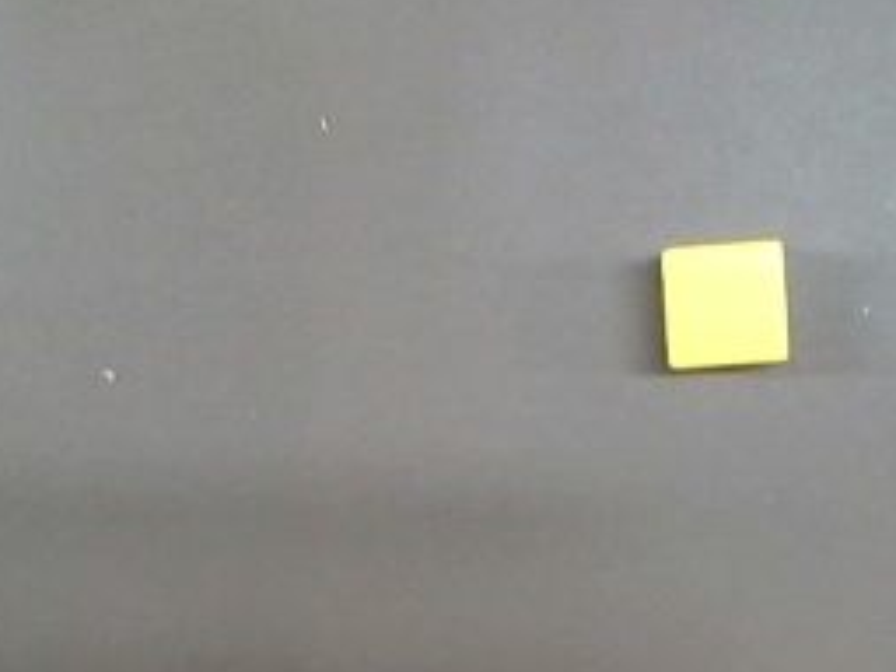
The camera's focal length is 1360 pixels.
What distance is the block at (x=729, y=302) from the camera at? 22.2 inches.
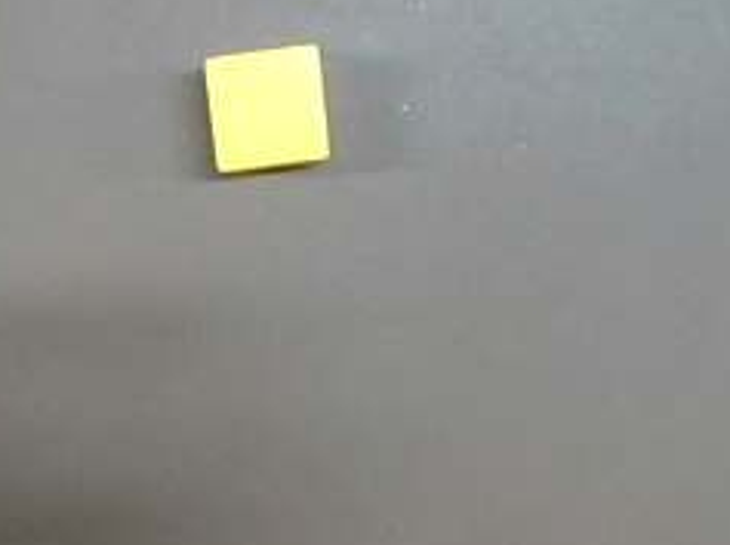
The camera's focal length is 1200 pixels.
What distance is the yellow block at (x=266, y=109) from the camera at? 20.7 inches.
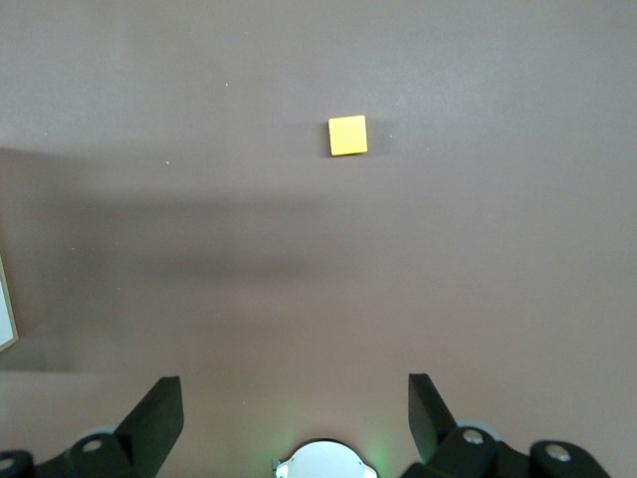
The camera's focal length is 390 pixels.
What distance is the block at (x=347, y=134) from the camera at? 21.0 inches.
